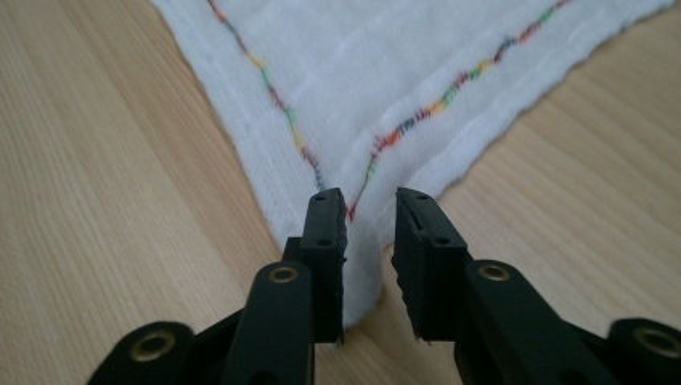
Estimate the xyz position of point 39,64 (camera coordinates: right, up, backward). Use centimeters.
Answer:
(-15.0, 6.3, -17.3)

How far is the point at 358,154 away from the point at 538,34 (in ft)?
0.404

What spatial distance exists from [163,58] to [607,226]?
0.686ft

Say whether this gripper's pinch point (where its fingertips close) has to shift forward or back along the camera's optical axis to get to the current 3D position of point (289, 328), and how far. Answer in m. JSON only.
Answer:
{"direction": "back", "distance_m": 0.059}

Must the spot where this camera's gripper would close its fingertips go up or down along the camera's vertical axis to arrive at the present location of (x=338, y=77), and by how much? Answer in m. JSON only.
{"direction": "up", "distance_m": 0.058}

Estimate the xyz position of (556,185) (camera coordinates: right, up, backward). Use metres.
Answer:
(0.086, 0.003, -0.137)

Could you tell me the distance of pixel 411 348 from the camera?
112 millimetres

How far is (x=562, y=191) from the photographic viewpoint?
136mm

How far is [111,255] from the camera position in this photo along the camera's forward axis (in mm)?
128

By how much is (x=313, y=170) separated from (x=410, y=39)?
0.299ft

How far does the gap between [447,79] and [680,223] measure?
10.5 centimetres

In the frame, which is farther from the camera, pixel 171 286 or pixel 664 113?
pixel 664 113

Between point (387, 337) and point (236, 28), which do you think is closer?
point (387, 337)

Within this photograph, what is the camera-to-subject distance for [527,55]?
0.168 metres

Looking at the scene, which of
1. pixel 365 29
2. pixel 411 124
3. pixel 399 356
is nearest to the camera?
pixel 399 356

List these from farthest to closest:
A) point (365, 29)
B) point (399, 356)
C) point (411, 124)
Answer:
1. point (365, 29)
2. point (411, 124)
3. point (399, 356)

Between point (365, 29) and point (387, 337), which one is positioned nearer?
point (387, 337)

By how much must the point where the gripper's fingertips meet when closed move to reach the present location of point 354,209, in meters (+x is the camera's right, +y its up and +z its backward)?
(-0.004, 0.001, -0.006)

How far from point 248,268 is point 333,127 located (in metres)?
0.065

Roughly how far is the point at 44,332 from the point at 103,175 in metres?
0.061

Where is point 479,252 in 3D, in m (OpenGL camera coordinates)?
(0.051, -0.022, -0.126)

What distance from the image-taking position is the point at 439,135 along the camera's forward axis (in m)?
0.148

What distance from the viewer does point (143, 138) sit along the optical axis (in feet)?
0.497

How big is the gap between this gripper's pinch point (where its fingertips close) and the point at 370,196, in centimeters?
1.0

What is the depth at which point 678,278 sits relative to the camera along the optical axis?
12.1 centimetres

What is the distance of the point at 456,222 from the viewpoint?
13.2 centimetres

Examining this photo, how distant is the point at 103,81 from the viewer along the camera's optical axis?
6.57 inches
